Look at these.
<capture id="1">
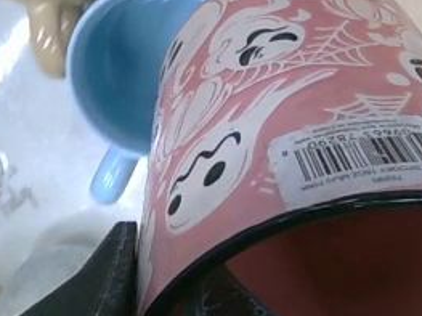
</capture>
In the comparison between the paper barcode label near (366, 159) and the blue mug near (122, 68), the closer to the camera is the paper barcode label.
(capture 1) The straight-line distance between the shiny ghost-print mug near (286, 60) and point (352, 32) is 1.9 centimetres.
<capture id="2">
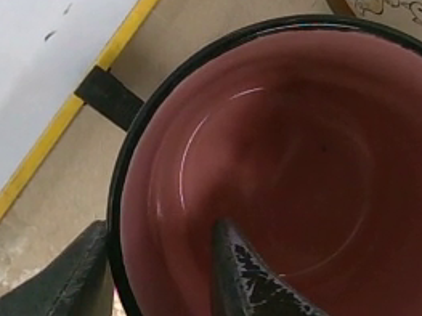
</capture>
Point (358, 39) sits 13.1 centimetres from the camera.
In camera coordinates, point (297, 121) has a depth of 17.6 centimetres.
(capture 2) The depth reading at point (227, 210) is 18.1 centimetres.
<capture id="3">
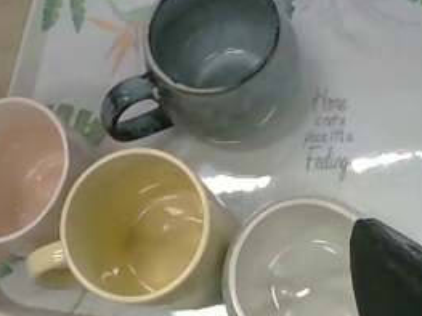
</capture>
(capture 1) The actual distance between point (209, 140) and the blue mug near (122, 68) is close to 26.6 centimetres.
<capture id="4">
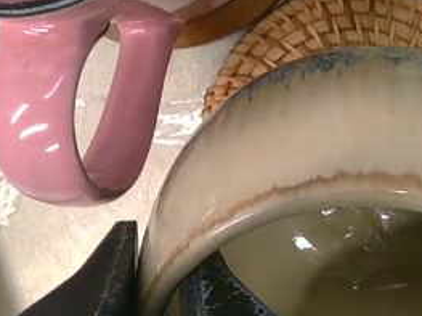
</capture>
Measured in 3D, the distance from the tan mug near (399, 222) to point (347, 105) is 7.7 centimetres.
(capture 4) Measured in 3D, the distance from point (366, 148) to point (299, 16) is 13.0 centimetres.
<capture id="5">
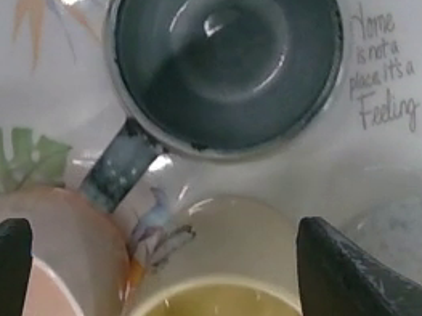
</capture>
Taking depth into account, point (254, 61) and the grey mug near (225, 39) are 1.7 centimetres apart.
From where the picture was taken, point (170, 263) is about 23.7 centimetres away.
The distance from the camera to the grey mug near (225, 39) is 28.5 centimetres.
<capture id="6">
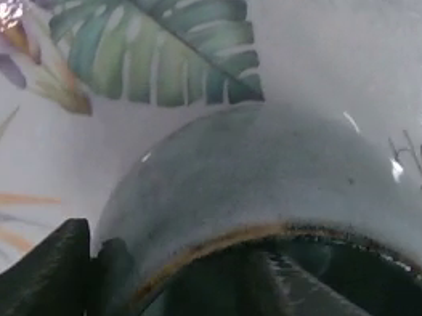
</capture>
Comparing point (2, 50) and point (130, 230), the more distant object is point (2, 50).
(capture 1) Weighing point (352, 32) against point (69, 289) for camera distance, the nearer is point (69, 289).
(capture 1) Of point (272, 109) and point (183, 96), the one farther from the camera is point (183, 96).
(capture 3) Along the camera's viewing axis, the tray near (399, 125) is 40.7 centimetres out.
